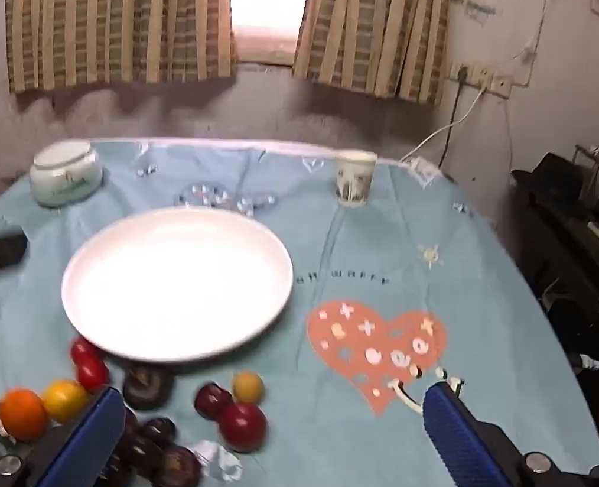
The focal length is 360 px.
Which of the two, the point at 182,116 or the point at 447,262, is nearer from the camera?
the point at 447,262

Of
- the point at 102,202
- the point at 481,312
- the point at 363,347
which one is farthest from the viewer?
the point at 102,202

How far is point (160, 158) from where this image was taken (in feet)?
2.22

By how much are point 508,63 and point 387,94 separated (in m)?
0.55

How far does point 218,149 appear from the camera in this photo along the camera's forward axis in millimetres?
730

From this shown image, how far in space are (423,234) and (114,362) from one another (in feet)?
1.49

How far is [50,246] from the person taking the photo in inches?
16.56

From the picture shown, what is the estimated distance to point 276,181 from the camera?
635 millimetres

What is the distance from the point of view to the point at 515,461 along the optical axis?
63mm

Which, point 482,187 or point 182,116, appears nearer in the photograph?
point 182,116

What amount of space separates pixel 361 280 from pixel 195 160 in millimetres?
422

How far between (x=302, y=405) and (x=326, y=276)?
182 mm

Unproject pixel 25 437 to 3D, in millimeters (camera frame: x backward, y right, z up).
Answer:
(-199, -221, -150)

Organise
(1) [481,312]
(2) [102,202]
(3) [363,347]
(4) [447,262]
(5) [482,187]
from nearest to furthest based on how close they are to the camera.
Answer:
(3) [363,347] → (1) [481,312] → (4) [447,262] → (2) [102,202] → (5) [482,187]

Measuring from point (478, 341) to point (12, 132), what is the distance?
169.9 centimetres

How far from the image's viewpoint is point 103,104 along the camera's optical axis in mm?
1122

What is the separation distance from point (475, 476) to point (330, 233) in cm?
45.4

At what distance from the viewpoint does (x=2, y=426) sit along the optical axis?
8.21 inches

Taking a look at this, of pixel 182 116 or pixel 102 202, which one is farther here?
pixel 182 116

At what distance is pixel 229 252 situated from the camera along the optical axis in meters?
0.44

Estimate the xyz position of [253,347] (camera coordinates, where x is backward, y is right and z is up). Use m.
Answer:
(-0.335, -0.043, -0.099)

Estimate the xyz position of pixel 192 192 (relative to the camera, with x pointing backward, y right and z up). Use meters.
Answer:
(-0.581, -0.176, 0.087)

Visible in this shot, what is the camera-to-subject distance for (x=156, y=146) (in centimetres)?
72.3
